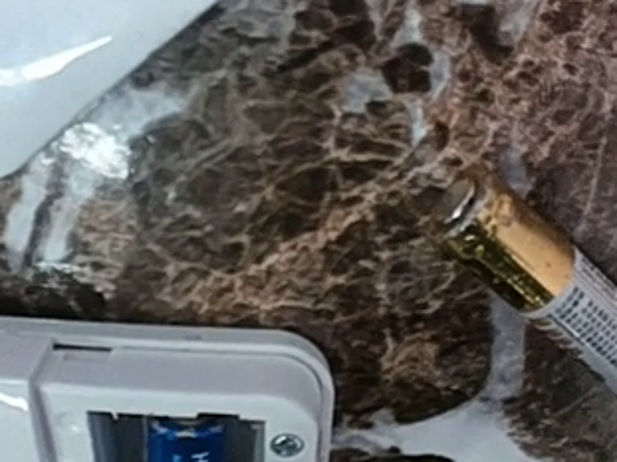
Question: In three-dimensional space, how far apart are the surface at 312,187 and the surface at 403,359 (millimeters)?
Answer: As the crow flies, the surface at 312,187 to the surface at 403,359 is 28 millimeters.

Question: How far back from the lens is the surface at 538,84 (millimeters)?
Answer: In camera coordinates, the surface at 538,84 has a depth of 75 millimeters.

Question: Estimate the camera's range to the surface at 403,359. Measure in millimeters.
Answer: In camera coordinates, the surface at 403,359 has a depth of 90 millimeters.

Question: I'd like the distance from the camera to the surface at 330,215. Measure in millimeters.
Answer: From the lens, the surface at 330,215 is about 81 millimeters away.

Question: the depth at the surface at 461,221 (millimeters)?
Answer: From the viewpoint of this photo, the surface at 461,221 is 72 millimeters away.

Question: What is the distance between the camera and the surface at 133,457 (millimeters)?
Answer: From where the picture was taken, the surface at 133,457 is about 87 millimeters away.

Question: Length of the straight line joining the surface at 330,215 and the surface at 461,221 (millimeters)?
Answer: The distance of the surface at 330,215 from the surface at 461,221 is about 17 millimeters.

